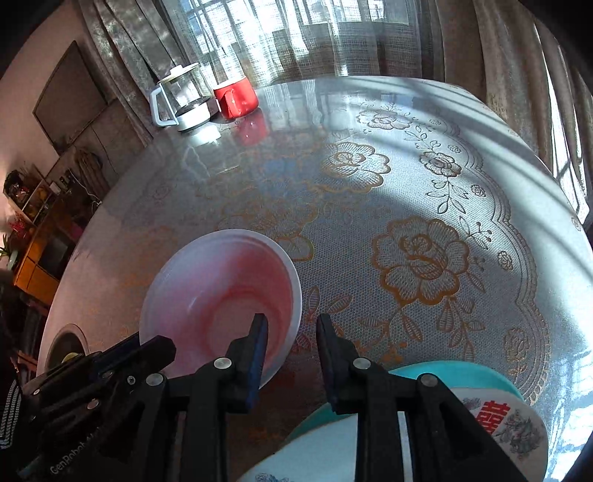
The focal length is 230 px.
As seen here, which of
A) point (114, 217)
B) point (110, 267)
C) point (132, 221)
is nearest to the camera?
point (110, 267)

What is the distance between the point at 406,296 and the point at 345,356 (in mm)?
96

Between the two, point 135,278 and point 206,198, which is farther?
point 206,198

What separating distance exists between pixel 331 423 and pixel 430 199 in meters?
0.216

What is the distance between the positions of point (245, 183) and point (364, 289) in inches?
7.70

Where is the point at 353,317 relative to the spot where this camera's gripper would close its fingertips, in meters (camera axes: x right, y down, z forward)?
(0.044, 0.005, 0.028)

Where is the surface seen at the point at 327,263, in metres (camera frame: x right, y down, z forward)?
(0.029, 0.003, 0.186)

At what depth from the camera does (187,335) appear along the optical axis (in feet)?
0.525

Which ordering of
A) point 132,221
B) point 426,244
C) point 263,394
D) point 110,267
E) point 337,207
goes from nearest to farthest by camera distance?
point 263,394 < point 426,244 < point 337,207 < point 110,267 < point 132,221

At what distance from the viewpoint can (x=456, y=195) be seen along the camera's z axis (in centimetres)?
19.1

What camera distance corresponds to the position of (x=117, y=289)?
0.233 meters

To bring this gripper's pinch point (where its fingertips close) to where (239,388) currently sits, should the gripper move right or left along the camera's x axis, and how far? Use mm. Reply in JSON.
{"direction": "left", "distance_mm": 19}

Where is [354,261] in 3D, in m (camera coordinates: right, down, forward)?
(0.051, 0.002, 0.181)

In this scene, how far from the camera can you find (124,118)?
898 mm

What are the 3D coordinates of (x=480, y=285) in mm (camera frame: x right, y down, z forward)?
(155, 22, 139)

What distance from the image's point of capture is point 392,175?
225 millimetres

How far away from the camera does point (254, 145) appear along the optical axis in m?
0.328

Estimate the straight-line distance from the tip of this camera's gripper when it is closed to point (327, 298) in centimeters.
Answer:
4.9

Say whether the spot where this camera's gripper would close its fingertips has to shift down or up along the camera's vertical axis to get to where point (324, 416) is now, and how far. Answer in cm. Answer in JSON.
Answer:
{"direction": "down", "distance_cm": 5.6}

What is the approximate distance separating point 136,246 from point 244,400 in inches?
11.61

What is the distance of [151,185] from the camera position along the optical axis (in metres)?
0.359

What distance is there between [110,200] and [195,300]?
46.0 cm

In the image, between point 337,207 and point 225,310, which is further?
point 337,207

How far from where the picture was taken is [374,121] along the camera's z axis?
0.987 feet

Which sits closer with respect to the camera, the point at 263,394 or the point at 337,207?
the point at 263,394

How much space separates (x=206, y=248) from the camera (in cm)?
16.1

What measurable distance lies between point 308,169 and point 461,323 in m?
0.229
